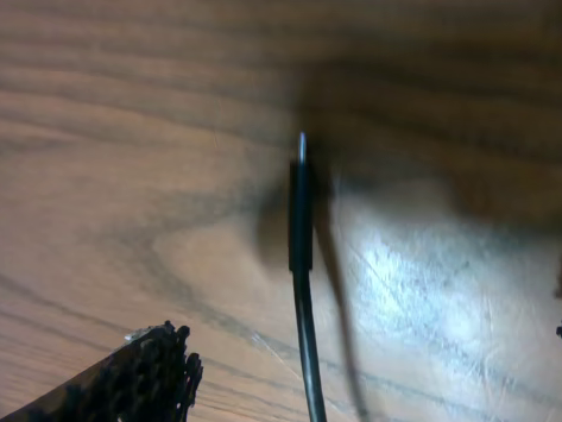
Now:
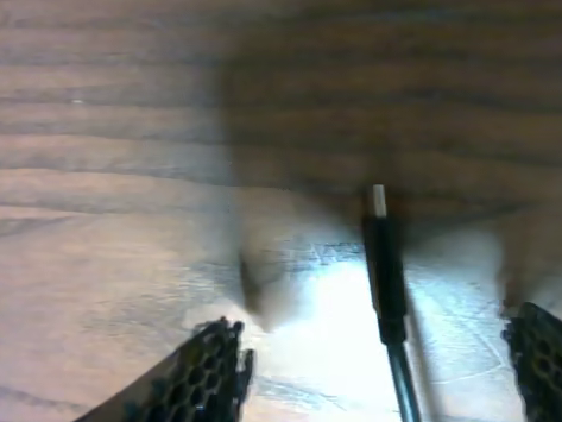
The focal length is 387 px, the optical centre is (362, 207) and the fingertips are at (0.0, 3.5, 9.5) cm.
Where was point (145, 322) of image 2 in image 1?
[125, 241]
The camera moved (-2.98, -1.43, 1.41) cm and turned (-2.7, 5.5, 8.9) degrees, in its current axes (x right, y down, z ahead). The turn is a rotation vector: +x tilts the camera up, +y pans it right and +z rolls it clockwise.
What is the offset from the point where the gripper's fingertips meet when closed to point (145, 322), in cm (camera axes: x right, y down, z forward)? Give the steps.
Match in image 1: (125, 241)
Lens distortion: small
Corrected for the turn = (125, 241) rotated by (2.7, -5.5, -8.9) degrees = (80, 266)
Parallax in x = 80 − 145 = -65 px
Pixels from centre = 80 − 362 = -282 px
Depth = (focal length × move right − pixels from centre × move ahead) ÷ parallax = (387 × (-2.98) − (-282) × 1.41) ÷ (-65) = (-1153.26 − (-397.62)) ÷ (-65) = -755.64 ÷ (-65) = 11.6 cm
Right of the camera = (x − centre x) × depth ÷ focal length = (145 − 362) × 11.6 ÷ 387 = -6.5 cm
Down from the camera = (y − centre y) × depth ÷ focal length = (322 − 207) × 11.6 ÷ 387 = 3.4 cm
From the fingertips = (right, down, depth) − fingertips = (-6.5, 3.4, 11.6) − (0.0, 3.5, 9.5) = (-6.5, -0.1, 2.1) cm
Between the fingers? no
